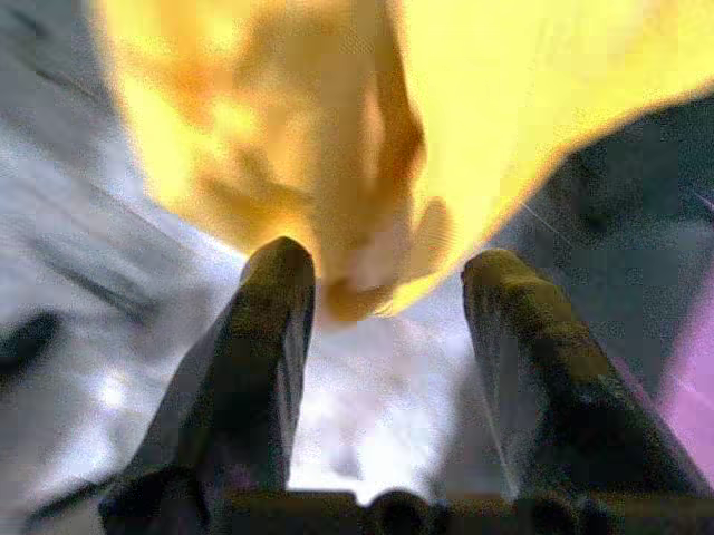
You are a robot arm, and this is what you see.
Is the surface at (502, 333) less than 0.1 metres out from the lens? Return a boolean.
true
Which is closer to where the photo was taken from, the surface at (83, 436) or the surface at (395, 387)?
the surface at (83, 436)
Quick sanity check: the surface at (544, 304) more than 0.12 metres out from the camera? Return a boolean.
false
The surface at (261, 362) further away than the surface at (325, 390)? Return a boolean.
false
what is distance between the surface at (325, 390) and the surface at (528, 369)
about 0.727 metres
Measure how far the surface at (83, 436) and the surface at (395, 387) are from each other.
about 0.494 metres
Compute the depth of the surface at (528, 369) in camera coordinates.
about 0.067 metres
